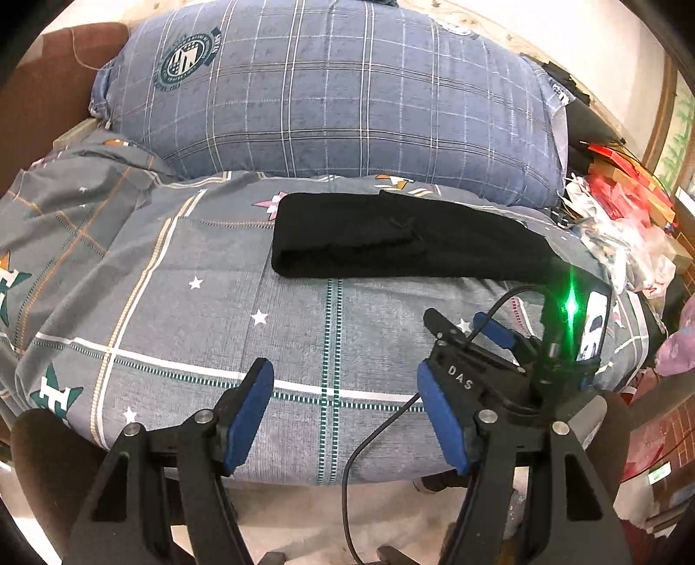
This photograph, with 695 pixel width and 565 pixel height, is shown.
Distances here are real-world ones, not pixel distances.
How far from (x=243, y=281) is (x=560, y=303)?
0.895 feet

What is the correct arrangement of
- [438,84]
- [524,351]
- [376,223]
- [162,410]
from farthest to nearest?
1. [438,84]
2. [376,223]
3. [524,351]
4. [162,410]

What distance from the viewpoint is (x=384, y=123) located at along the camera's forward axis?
0.464 meters

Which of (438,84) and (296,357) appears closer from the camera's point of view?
(296,357)

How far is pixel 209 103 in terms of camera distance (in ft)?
1.254

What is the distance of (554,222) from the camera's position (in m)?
0.549

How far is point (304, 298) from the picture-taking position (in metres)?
0.261

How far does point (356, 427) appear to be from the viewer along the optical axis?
20.0cm

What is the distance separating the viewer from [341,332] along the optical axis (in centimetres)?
24.4

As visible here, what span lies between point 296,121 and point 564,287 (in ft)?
1.679

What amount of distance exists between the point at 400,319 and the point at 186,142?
52.5cm

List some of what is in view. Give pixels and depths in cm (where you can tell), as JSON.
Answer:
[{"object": "black pants", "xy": [391, 239], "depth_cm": 27.9}, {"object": "brown headboard", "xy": [47, 87]}, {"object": "big blue checked pillow", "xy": [339, 95], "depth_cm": 42.4}, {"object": "grey patterned bed sheet", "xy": [216, 304], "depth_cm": 24.2}, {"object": "floor", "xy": [303, 522]}]

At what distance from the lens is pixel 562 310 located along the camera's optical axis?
112mm

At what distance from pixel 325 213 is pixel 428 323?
0.166 metres

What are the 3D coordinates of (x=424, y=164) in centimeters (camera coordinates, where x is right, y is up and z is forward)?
(17.2, 27.7, 52.0)

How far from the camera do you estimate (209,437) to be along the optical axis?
6.3cm

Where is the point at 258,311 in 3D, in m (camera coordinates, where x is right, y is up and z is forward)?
(-0.083, -0.019, 0.245)

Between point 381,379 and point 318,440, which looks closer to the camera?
point 318,440
